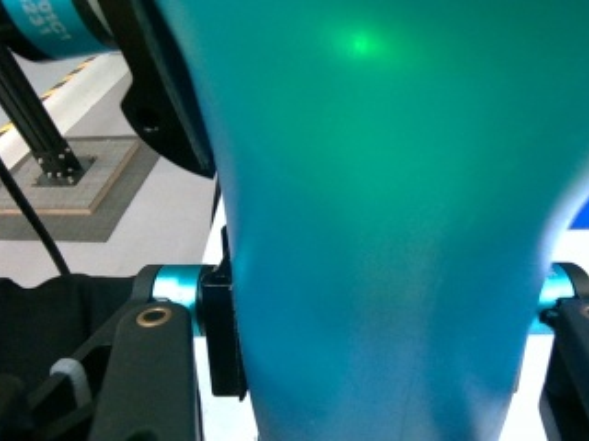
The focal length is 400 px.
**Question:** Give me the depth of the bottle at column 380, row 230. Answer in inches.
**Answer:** 2.0 in

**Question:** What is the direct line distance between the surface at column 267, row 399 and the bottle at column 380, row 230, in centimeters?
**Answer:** 4.6 cm

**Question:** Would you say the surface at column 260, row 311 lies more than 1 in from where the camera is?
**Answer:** yes

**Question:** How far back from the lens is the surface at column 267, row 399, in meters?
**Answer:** 0.078 m

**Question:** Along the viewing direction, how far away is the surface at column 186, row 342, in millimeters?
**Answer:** 65 mm

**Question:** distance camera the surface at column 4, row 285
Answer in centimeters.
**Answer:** 33.0 cm

